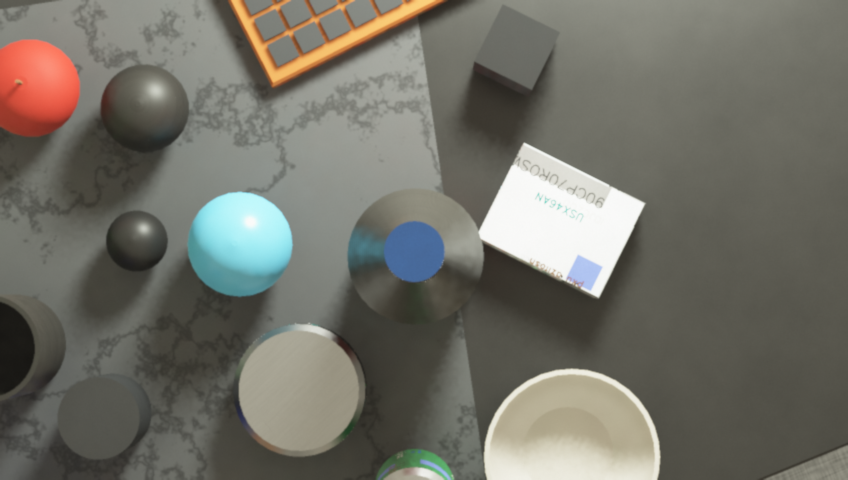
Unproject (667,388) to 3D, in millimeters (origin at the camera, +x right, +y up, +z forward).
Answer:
(161, -98, 1189)

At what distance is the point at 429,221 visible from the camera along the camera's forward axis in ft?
3.15

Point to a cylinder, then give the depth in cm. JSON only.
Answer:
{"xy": [104, 416], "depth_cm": 113.6}

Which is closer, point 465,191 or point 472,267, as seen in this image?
point 472,267

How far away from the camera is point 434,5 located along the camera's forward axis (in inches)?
46.67

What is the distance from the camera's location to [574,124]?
1.19 metres

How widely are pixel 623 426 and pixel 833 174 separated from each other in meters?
0.22

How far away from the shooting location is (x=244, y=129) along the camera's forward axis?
119.2cm

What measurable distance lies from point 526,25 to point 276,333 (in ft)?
0.83

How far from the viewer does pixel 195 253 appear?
1.14 m

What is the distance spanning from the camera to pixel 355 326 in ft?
3.90

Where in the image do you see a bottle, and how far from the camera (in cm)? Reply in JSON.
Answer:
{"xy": [415, 256], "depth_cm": 88.8}

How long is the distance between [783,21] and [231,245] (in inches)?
15.57

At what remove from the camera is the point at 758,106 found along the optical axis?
119.4 cm

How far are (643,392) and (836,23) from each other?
27.7 centimetres

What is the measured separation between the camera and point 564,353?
1189 mm

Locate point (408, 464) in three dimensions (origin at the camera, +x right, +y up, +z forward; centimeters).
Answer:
(-0.9, -13.4, 107.6)

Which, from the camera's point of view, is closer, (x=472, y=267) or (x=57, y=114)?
(x=472, y=267)
